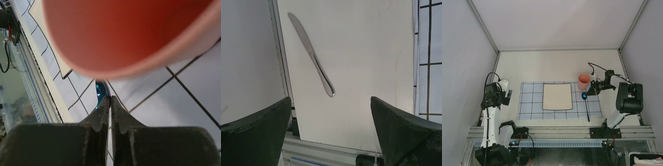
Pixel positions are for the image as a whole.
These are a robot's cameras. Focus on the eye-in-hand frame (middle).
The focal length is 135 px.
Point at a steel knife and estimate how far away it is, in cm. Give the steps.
Location: (312, 55)
Edge pixels: (291, 13), (333, 96)
Apparent span = sqrt((333 - 291)**2 + (96 - 13)**2) = 93 px
Physical span ~ 18.9 cm
Distance = focal length * physical span / apparent span = 135 * 18.9 / 93 = 27.4 cm
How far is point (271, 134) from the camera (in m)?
0.100
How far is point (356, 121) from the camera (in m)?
0.272
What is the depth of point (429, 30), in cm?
19.4
